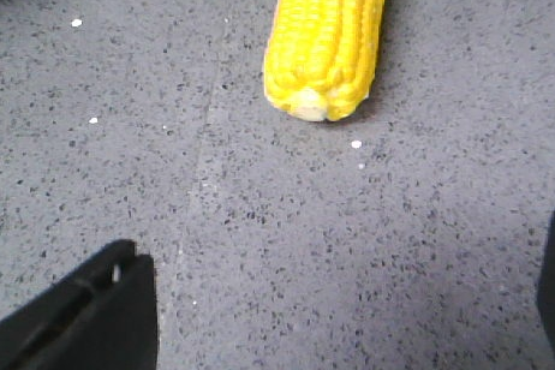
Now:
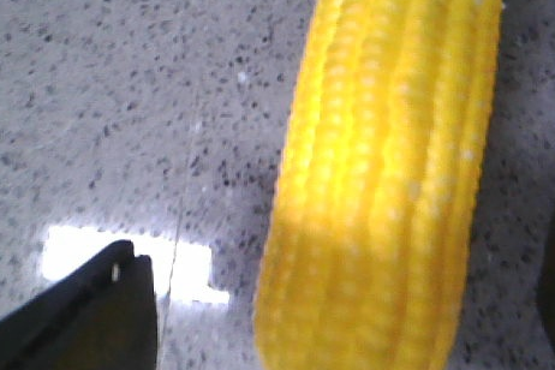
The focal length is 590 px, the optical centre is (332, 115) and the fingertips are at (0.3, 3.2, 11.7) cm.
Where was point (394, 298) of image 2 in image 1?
[336, 23]
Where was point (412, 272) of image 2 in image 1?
[345, 14]
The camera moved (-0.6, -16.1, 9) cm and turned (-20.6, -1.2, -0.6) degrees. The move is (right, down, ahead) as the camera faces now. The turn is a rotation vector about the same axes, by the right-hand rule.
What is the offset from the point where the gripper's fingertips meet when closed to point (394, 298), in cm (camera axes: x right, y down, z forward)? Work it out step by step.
In image 1: (336, 23)
Lens distortion: small
With the camera's turn undone = (336, 23) rotated by (20.6, 1.2, 0.6) degrees = (352, -218)
Parallax in y = -218 - 298 = -516 px
Pixels from centre = -218 - 115 = -333 px
Depth = (focal length * move down - pixels from centre * move ahead) / parallax = (590 * (-16.1) - (-333) * 9) / (-516) = (-9499 - (-2997)) / (-516) = -6502 / (-516) = 12.6 cm
Right of the camera = (x - centre x) * depth / focal length = (394 - 332) * 12.6 / 590 = 1.3 cm
Down from the camera = (y - centre y) * depth / focal length = (298 - 115) * 12.6 / 590 = 3.9 cm
Offset = (right, down, depth) - fingertips = (1.3, 3.9, 12.6) - (0.3, 3.2, 11.7) = (1.0, 0.7, 0.9) cm
Is that point where the fingertips would close? maybe
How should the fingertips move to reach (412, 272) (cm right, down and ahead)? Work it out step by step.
In image 1: (345, 14)
Lens distortion: small
With the camera's turn undone = (345, 14) rotated by (20.6, 1.2, 0.6) degrees = (363, -230)
Parallax in y = -230 - 272 = -502 px
Pixels from centre = -230 - 115 = -345 px
Depth = (focal length * move down - pixels from centre * move ahead) / parallax = (590 * (-16.1) - (-345) * 9) / (-502) = (-9499 - (-3105)) / (-502) = -6394 / (-502) = 12.7 cm
Right of the camera = (x - centre x) * depth / focal length = (412 - 332) * 12.7 / 590 = 1.7 cm
Down from the camera = (y - centre y) * depth / focal length = (272 - 115) * 12.7 / 590 = 3.4 cm
Offset = (right, down, depth) - fingertips = (1.7, 3.4, 12.7) - (0.3, 3.2, 11.7) = (1.4, 0.2, 1.0) cm
Is that point where the fingertips would close? maybe
